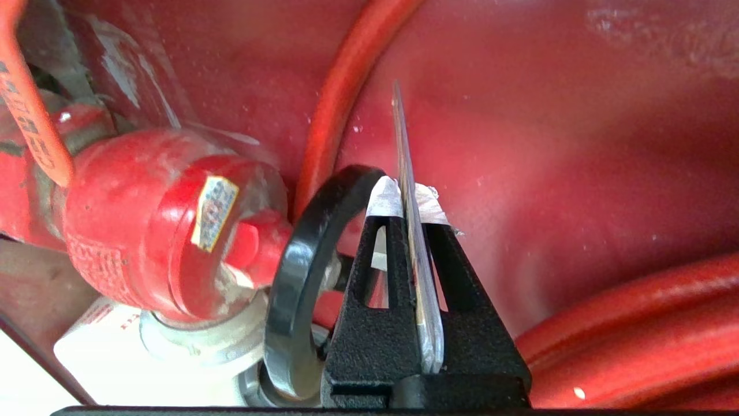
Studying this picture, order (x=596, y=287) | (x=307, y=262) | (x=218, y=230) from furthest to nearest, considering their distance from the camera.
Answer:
1. (x=596, y=287)
2. (x=218, y=230)
3. (x=307, y=262)

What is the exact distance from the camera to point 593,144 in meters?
0.182

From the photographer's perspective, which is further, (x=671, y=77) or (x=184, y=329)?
(x=184, y=329)

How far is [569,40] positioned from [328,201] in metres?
0.126

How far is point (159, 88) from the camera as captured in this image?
10.87 inches

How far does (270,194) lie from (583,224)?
0.580 ft

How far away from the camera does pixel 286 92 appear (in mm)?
231

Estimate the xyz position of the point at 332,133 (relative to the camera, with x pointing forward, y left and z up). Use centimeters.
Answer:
(21.7, 2.3, 4.4)

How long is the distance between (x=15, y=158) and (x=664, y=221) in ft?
1.109

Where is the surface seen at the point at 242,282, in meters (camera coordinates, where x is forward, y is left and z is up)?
(0.198, 0.069, -0.039)

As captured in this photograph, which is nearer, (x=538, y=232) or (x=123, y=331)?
(x=538, y=232)

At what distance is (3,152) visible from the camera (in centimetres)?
19.5

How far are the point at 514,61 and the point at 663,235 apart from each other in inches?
4.73

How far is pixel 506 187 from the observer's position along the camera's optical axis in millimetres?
213

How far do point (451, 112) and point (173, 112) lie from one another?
0.215 metres

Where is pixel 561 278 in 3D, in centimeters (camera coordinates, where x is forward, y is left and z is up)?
(23.4, -11.8, -4.4)

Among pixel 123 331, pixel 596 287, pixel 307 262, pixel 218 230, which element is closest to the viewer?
pixel 307 262

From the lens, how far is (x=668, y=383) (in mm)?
136

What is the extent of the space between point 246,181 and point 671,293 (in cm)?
19.5

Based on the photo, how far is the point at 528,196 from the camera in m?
0.212

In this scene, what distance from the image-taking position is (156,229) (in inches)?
6.65

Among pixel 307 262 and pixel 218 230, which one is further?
pixel 218 230

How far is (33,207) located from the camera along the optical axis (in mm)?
198
